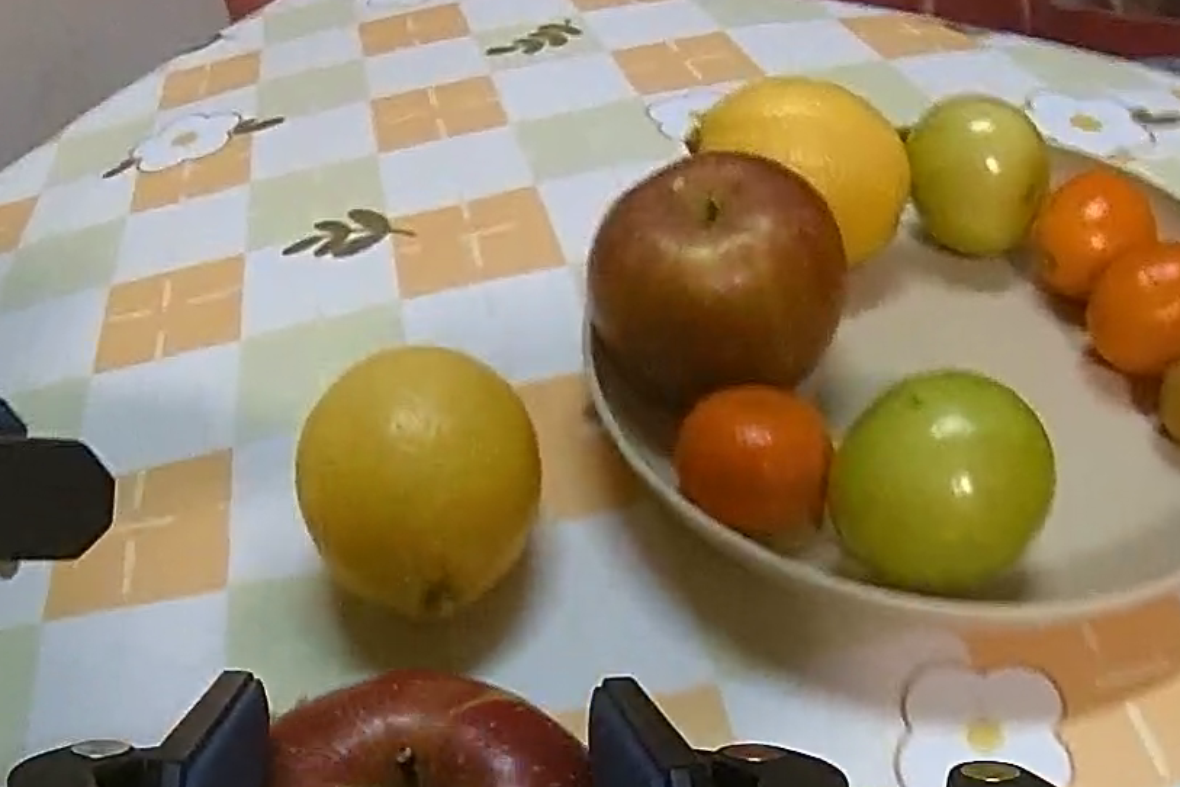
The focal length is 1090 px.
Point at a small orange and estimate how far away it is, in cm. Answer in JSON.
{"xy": [1160, 304], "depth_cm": 22.9}
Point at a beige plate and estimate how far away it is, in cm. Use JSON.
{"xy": [1144, 513], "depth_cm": 21.7}
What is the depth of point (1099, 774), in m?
0.181
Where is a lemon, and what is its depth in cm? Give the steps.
Pixel: (418, 466)
Edge pixels: (418, 347), (418, 616)
Apparent size = 616 − 347 = 269 px
Actual size ≈ 5.9 cm
Distance = focal length × actual size ÷ apparent size = 1090 × 5.9 ÷ 269 = 23.9 cm
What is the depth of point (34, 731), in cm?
25.6
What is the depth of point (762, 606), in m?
0.235
